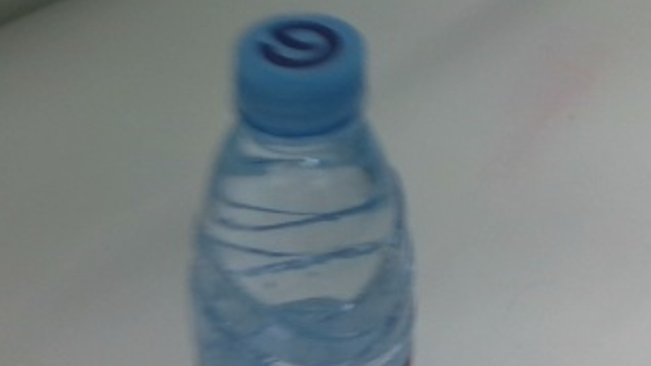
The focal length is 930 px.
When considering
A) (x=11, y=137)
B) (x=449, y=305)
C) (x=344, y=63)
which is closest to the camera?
(x=344, y=63)

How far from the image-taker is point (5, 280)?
37.6cm

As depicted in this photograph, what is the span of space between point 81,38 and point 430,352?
0.886 ft

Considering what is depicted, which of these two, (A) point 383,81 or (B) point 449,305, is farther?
(A) point 383,81

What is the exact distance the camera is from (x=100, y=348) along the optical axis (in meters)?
0.350

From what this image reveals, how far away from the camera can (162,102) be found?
18.09 inches

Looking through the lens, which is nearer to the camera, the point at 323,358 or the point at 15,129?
the point at 323,358

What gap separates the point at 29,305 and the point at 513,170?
0.213 meters

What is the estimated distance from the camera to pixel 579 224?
394 millimetres

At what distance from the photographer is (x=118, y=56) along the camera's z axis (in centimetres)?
48.9

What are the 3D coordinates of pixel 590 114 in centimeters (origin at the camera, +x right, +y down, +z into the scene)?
(12.3, -3.2, 44.5)

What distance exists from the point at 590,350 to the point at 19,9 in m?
0.363

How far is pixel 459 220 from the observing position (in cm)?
39.7

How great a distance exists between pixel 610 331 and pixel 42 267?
0.222 m

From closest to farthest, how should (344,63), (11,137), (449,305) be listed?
(344,63) → (449,305) → (11,137)

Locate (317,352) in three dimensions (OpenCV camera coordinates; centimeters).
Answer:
(-0.2, 4.7, 26.4)

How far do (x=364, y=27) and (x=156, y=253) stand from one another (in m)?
0.194

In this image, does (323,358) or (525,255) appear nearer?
(323,358)

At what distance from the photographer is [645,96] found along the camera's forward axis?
0.453 meters

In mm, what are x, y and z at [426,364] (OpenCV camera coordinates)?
(36, 66, 344)

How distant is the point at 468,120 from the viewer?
0.445 meters

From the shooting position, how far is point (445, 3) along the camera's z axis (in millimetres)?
524

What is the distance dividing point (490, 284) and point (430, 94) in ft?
0.405
